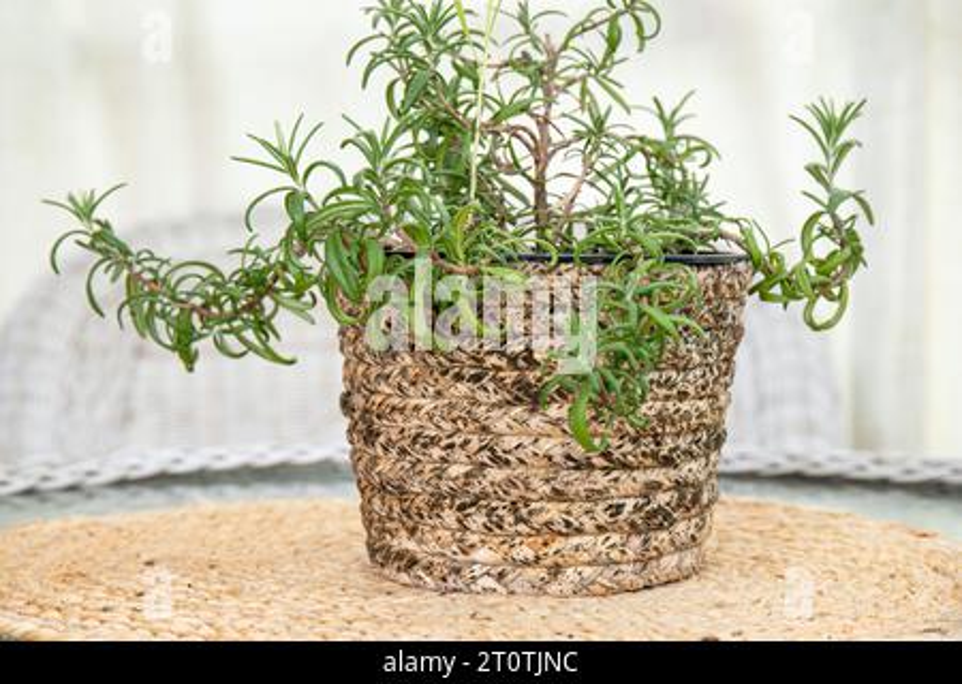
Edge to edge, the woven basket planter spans 17.1 cm.
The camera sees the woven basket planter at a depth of 103.8 cm.
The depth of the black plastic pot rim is 102.8 cm.
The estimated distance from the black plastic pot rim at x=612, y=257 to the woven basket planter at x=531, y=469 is 10.5 cm.
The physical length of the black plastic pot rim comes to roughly 16.4 cm.
